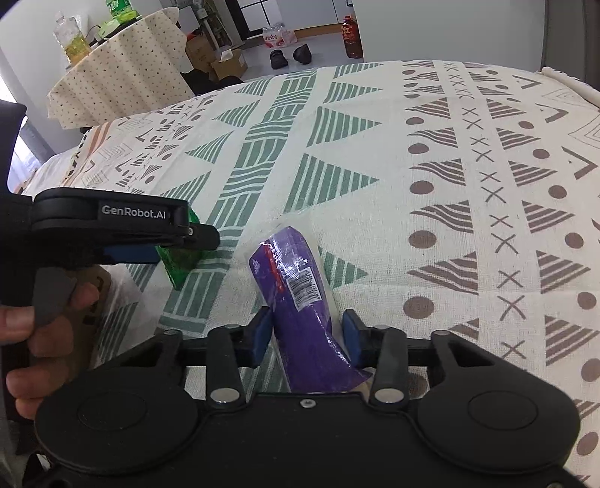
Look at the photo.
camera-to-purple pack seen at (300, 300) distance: 5.1 inches
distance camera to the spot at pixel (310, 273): 5.4 inches
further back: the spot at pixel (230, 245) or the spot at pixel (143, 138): the spot at pixel (143, 138)
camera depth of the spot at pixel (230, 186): 10.4 inches
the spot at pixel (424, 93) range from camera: 10.4 inches
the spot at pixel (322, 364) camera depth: 4.5 inches
